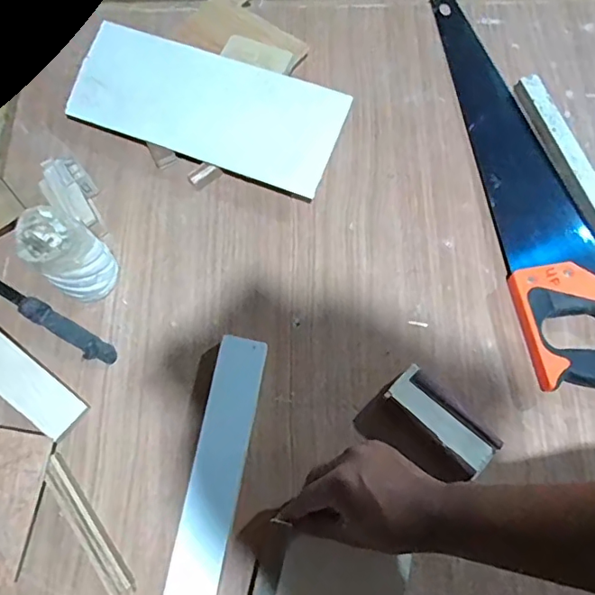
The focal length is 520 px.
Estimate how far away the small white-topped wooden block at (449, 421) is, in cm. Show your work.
Endpoints: (398, 376), (489, 463)
Actual span ≈ 11.8 cm
Span in pixels = sqrt((489 - 398)^2 + (463 - 376)^2) = 126 px
Depth = focal length * actual span / span in pixels = 520 * 11.8 / 126 = 48.7 cm
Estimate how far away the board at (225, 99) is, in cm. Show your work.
Endpoints: (82, 61), (334, 148)
Actual span ≈ 29.7 cm
Span in pixels = sqrt((334 - 82)^2 + (148 - 61)^2) = 267 px
Depth = focal length * actual span / span in pixels = 520 * 29.7 / 267 = 57.8 cm
